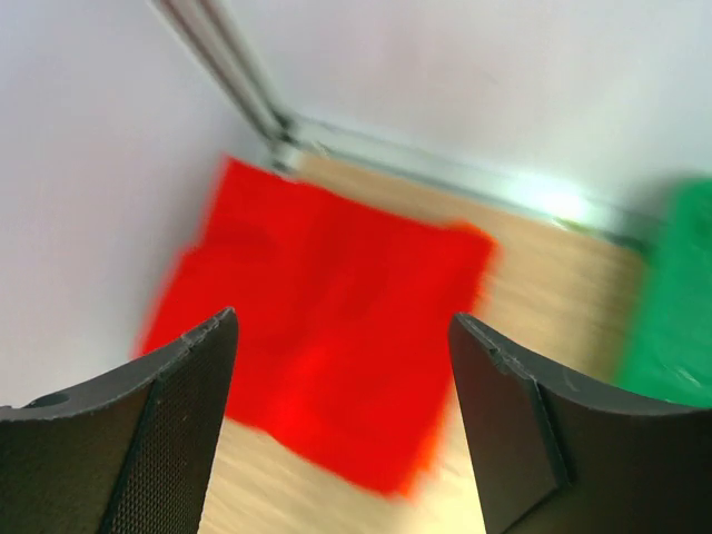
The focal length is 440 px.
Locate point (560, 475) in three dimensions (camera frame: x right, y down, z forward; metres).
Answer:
(0.035, 0.036, 0.075)

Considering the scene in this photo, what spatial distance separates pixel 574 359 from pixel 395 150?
23.6 centimetres

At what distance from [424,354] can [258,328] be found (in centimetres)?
13.1

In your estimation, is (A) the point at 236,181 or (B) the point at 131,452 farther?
(A) the point at 236,181

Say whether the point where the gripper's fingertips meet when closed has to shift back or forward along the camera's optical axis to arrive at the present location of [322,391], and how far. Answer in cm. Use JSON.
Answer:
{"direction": "forward", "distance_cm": 18.0}

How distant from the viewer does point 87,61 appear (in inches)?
10.17

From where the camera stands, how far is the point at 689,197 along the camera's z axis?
0.283 m

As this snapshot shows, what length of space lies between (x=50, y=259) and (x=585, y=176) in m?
0.387

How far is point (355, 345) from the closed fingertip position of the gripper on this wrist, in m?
0.192

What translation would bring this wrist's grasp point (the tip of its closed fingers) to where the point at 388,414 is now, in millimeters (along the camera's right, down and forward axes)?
(27, 89, 174)

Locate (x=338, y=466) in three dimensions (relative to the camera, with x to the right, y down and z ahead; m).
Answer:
(-0.014, 0.145, 0.320)

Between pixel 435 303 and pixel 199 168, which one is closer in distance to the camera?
pixel 435 303

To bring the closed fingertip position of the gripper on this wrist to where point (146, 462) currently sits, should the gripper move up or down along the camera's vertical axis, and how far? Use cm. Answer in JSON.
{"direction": "down", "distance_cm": 1.8}

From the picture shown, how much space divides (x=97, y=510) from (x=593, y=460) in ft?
0.250

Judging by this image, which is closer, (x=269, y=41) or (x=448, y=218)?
(x=269, y=41)

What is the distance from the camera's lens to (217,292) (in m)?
0.356

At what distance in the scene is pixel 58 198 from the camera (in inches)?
10.66

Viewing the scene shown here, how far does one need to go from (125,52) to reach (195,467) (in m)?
0.277

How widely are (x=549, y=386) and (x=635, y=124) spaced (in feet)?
0.817

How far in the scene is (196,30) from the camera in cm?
31.2

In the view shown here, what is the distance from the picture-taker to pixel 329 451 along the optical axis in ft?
1.053

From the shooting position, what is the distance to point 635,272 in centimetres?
33.5

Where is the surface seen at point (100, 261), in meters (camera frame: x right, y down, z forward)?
(-0.188, -0.005, 0.317)

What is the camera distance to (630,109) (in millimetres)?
254

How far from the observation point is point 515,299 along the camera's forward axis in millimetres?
349

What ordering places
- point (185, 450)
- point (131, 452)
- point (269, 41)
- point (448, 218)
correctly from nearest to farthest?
point (131, 452)
point (185, 450)
point (269, 41)
point (448, 218)

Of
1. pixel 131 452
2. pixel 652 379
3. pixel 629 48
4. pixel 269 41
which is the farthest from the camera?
pixel 269 41
